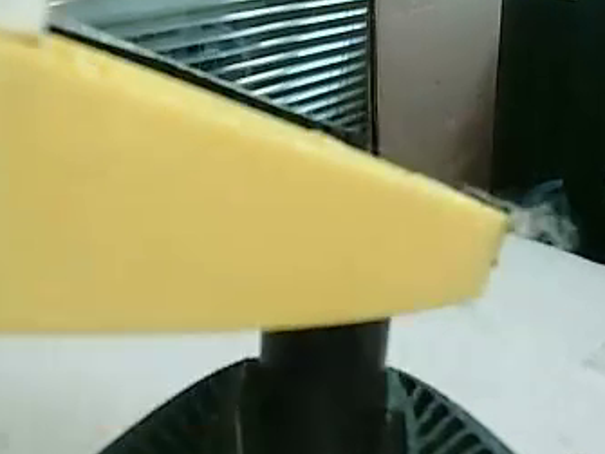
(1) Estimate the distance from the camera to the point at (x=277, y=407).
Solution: 12 centimetres.
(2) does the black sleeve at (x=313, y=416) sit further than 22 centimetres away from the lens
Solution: No.
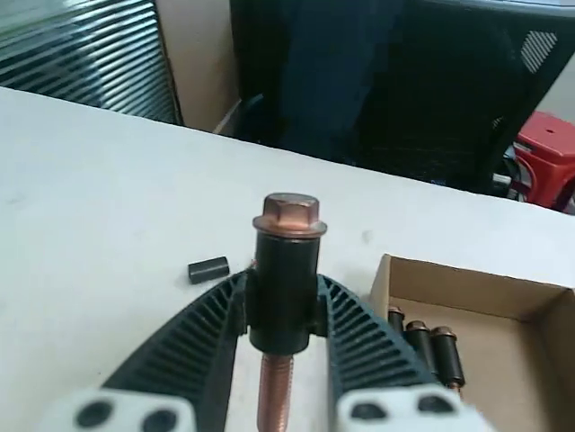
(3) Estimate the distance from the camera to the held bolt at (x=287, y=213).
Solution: 12 centimetres.
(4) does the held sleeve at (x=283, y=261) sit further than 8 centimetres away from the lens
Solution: Yes.
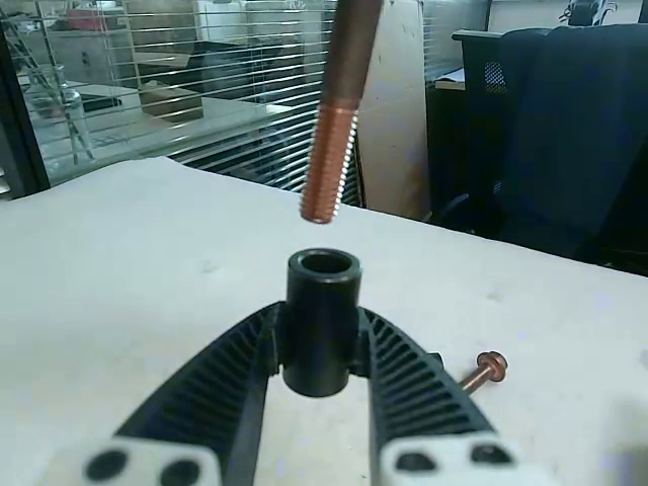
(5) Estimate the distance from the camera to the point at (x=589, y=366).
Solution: 33 centimetres.
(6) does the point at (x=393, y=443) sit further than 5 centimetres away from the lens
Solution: Yes.
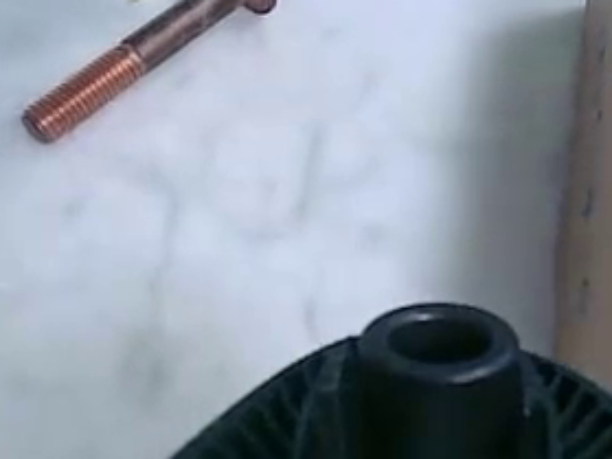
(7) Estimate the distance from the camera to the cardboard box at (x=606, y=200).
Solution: 20 centimetres.
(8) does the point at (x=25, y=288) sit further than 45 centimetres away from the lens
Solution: No.
